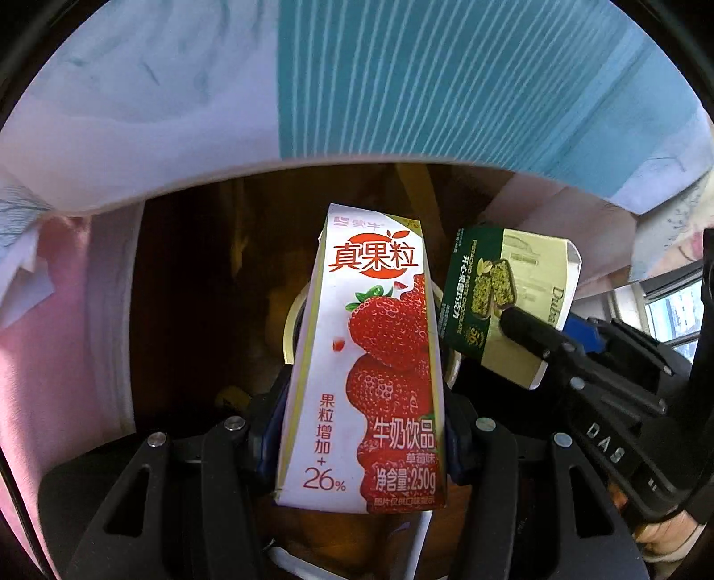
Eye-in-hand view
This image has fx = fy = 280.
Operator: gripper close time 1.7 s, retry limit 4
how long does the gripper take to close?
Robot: 1.7 s
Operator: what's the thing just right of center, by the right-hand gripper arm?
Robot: It's a small green and pale yellow box with food pictured on it.
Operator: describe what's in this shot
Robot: A black gripper has a white and red strawberry milk drink carton between its jaws, with a green and pale yellow box to the right, a brown surface behind, blue and white patterned fabric across the top and pink fabric on the left.
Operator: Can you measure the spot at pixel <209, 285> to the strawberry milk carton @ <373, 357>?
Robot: 0.599 m
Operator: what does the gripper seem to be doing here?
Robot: It looks like it's picking up or moving a drink carton held between its jaws.
